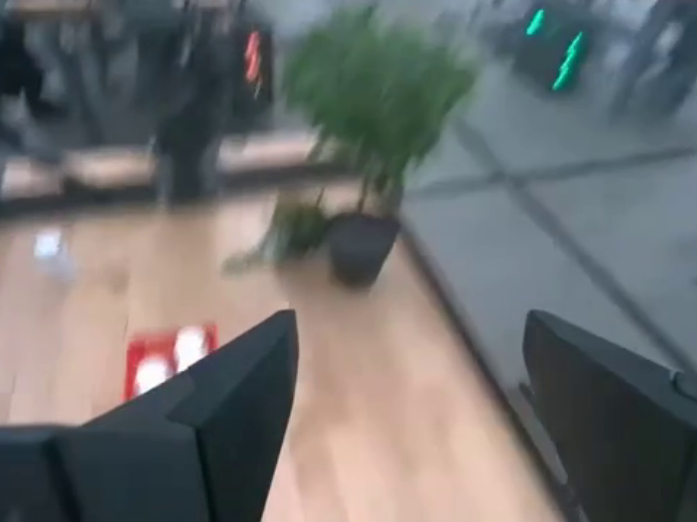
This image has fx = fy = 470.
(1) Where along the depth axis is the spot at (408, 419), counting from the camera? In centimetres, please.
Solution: roughly 64.1 cm
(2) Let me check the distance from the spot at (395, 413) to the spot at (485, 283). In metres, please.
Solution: roughly 1.550 m
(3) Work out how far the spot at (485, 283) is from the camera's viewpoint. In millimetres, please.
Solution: roughly 2091 mm
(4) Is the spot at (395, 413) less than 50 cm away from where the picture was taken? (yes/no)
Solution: no
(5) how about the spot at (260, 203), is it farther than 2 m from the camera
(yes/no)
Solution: no
